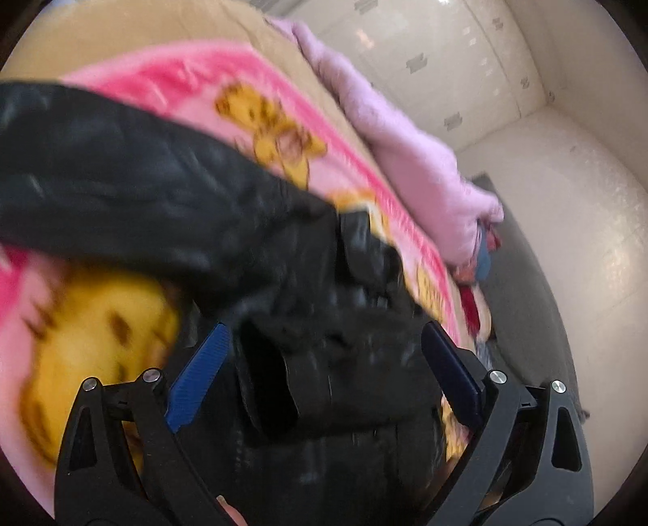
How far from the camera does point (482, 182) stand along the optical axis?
188.5 cm

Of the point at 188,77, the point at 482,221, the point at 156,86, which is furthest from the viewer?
the point at 482,221

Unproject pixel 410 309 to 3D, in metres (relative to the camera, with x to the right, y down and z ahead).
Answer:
(0.161, 0.096, 0.440)

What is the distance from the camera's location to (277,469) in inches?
5.27

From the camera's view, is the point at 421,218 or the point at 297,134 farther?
the point at 421,218

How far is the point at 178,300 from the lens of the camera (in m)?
0.148

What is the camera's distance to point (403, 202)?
940mm

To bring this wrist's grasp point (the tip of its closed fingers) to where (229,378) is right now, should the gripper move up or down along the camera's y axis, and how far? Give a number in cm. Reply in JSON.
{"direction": "down", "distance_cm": 4.9}

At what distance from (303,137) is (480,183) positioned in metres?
2.154

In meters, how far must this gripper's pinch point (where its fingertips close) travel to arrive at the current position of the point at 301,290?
0.127

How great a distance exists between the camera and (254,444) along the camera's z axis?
13.4 centimetres

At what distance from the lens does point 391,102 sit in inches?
86.74

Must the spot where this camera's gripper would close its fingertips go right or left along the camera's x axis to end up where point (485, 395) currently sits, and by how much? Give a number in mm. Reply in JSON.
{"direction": "right", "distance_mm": 54}

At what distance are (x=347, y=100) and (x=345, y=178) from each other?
62.5cm

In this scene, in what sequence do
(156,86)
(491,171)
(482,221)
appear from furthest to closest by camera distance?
1. (491,171)
2. (482,221)
3. (156,86)

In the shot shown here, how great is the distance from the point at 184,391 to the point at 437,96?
296.0 cm

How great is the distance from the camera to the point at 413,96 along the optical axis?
211.8cm

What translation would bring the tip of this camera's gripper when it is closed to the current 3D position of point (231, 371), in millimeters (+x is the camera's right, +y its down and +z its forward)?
(-65, 45, 24)

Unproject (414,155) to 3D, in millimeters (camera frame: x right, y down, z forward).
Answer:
(333, -375, 818)

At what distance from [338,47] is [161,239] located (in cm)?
261.1

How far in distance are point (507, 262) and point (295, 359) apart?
5.937ft

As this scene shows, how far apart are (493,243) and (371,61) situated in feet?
6.629

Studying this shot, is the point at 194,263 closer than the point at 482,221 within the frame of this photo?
Yes

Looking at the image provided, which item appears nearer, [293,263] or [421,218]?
[293,263]

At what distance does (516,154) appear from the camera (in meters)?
1.917

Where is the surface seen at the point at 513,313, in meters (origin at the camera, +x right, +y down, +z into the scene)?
(1.204, 0.353, 1.224)

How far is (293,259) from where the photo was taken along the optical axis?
257 mm
